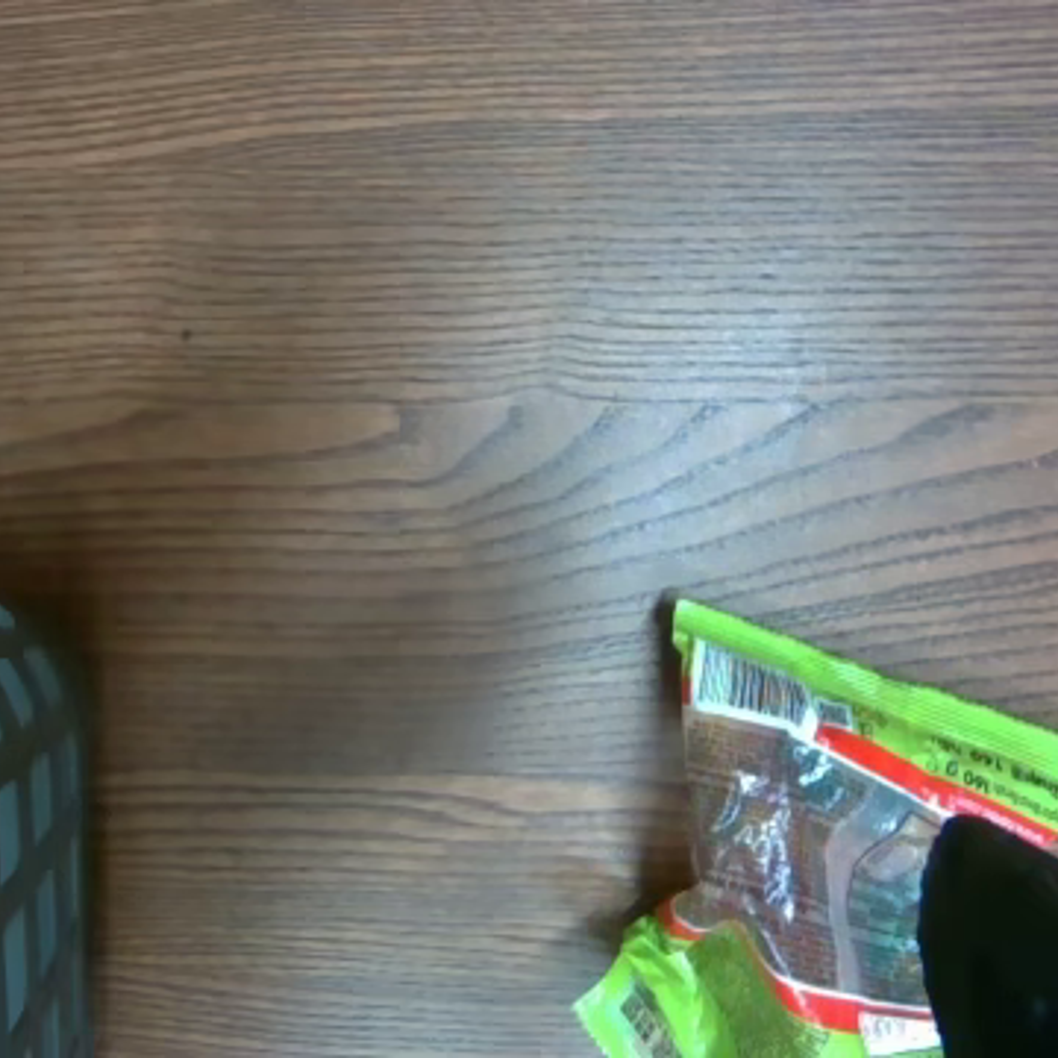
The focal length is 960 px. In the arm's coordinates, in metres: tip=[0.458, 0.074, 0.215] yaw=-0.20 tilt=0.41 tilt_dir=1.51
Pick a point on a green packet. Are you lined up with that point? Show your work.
Green packet: at (865, 824)
Going straight down, the gripper lands at: (439, 602)
Error right in the picture ≈ 0.125 m
Error up in the picture ≈ -0.057 m
Picture right, in the arm's axes = (cos(yaw), sin(yaw)) = (cos(-0.20), sin(-0.20)) = (0.980, -0.199)
Picture up, in the arm's axes = (-sin(yaw), cos(yaw)) = (0.199, 0.980)
Move = error right × picture right + error up × picture up = 0.125 × (0.980, -0.199) + (-0.057) × (0.199, 0.980) = (0.111, -0.081) m
Target = tip + move = (0.458, 0.074) + (0.111, -0.081) = (0.569, -0.007) m
Distance to move = √(0.111² + (-0.081)²) = 0.137 m
Lined up (within 0.02 m)? 0.137 ≥ 0.02, so no
